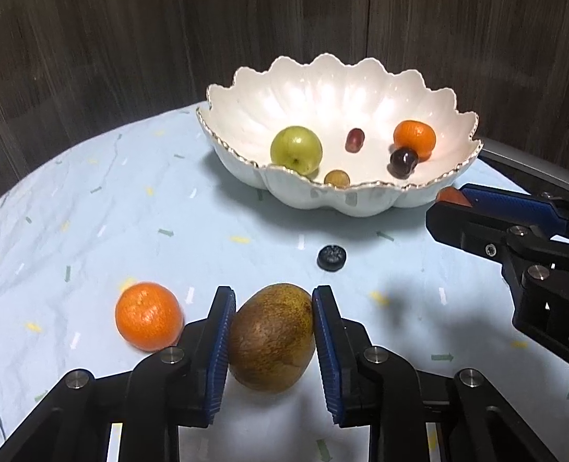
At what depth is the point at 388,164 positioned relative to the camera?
12.34 inches

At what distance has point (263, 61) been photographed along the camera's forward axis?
0.553 meters

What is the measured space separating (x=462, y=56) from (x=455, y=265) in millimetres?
361

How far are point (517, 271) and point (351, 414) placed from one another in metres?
0.064

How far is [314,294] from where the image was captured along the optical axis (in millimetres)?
116

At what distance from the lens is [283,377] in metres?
0.108

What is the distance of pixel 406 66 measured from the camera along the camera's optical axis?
0.445 metres

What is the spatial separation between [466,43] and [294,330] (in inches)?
19.52

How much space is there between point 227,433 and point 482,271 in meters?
0.223

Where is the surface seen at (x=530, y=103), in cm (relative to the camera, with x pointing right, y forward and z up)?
(40.3, 37.5, 19.7)

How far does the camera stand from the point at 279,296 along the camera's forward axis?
0.371 feet

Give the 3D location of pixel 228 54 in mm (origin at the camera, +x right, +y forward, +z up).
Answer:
(-111, 572, 356)

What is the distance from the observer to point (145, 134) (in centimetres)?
37.8

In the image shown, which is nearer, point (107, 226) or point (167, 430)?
point (167, 430)

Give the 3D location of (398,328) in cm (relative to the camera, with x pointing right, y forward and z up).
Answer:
(7.8, 20.2, -6.7)

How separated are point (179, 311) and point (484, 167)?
0.342m

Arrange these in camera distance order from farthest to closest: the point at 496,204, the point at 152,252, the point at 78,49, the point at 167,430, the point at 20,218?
the point at 78,49
the point at 20,218
the point at 152,252
the point at 496,204
the point at 167,430

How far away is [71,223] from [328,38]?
47.5 cm

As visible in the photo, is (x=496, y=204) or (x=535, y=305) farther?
(x=496, y=204)

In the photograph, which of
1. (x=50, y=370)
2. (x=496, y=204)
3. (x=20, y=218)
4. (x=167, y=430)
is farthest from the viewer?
(x=20, y=218)

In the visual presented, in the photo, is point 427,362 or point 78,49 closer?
point 427,362

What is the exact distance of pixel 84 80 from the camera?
1.333 ft

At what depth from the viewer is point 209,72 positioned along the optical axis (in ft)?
2.043
